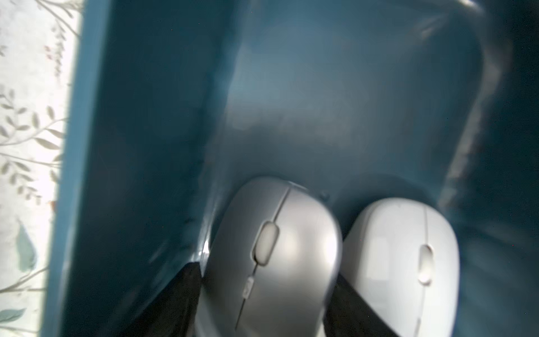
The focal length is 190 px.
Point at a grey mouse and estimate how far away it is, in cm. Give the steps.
Position in the image: (274, 260)
Edges: (212, 246), (334, 281)
Size in pixels = √((334 - 212)² + (281 - 246)²) = 127 px
Real size ≈ 5.3 cm
Distance = focal length · real size / size in pixels = 190 · 5.3 / 127 = 7.9 cm
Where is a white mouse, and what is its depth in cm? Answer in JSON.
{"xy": [399, 264], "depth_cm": 8.8}
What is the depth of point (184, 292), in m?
0.08
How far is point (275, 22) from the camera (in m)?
0.10
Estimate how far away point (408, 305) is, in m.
0.09
